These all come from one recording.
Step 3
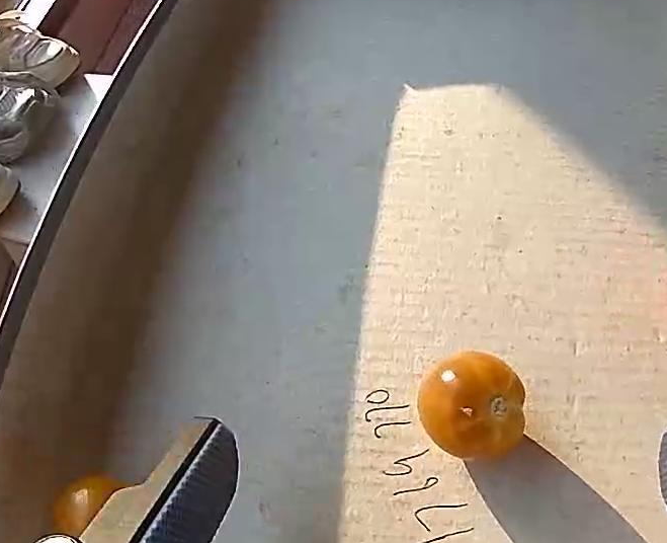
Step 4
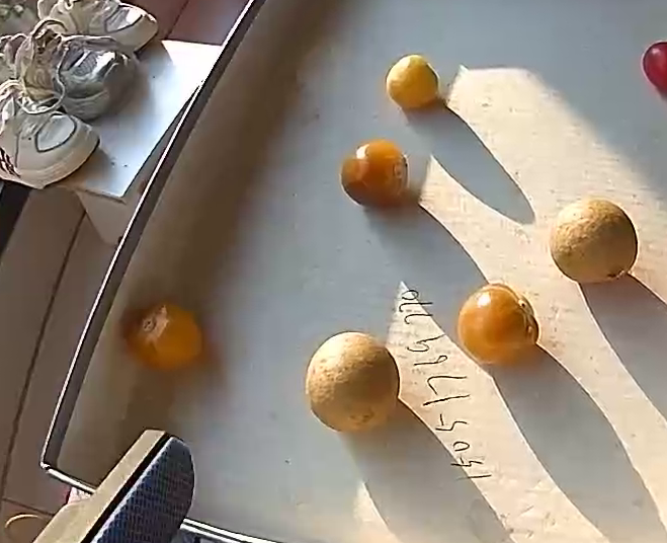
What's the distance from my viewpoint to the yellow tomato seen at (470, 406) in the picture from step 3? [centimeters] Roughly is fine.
12 cm

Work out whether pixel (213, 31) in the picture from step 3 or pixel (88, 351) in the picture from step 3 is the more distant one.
pixel (213, 31) in the picture from step 3

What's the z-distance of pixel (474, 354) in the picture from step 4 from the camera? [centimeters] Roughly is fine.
17 cm

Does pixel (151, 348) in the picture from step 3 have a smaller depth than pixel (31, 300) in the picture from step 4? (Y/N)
Y

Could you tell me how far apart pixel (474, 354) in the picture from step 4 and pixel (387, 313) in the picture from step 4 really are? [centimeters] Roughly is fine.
3 cm

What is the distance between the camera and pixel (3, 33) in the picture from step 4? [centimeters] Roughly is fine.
91 cm

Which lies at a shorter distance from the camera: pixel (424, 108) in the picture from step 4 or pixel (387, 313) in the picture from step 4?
pixel (387, 313) in the picture from step 4

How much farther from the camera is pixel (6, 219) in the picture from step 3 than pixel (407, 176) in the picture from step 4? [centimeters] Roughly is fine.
48 cm

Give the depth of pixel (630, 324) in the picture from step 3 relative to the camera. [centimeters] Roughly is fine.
15 cm

